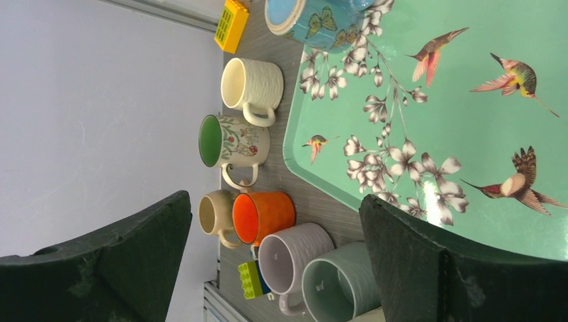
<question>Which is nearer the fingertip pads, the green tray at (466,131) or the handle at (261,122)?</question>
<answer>green tray</answer>
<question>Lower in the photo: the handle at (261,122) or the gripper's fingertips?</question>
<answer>The gripper's fingertips</answer>
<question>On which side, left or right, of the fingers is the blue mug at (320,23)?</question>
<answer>right</answer>
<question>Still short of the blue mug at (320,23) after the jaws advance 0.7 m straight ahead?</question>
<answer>No</answer>
